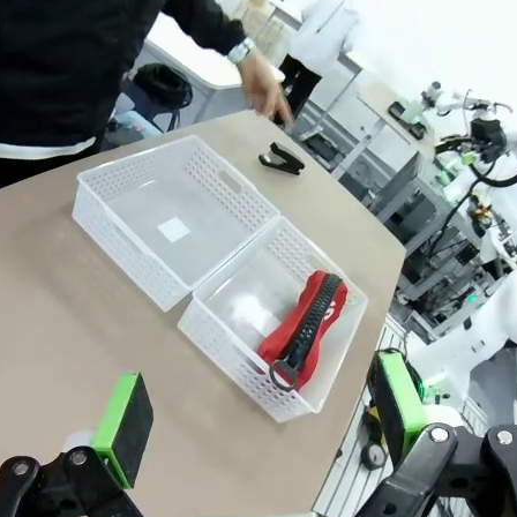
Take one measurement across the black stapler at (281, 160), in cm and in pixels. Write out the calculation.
Actual span ≈ 9.2 cm
Edge pixels: (268, 153), (300, 171)
Span in the image = √((300 - 268)² + (171 - 153)²) = 37 px
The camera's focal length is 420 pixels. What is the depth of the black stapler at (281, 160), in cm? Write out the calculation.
Depth = focal length · actual span / span in the image = 420 · 9.2 / 37 = 104.4 cm
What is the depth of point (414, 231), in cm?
258.3
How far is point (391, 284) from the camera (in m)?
0.923
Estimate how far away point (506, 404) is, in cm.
251.2
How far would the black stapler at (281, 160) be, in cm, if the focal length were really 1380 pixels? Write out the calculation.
Depth = focal length · actual span / span in the image = 1380 · 9.2 / 37 = 343.1 cm
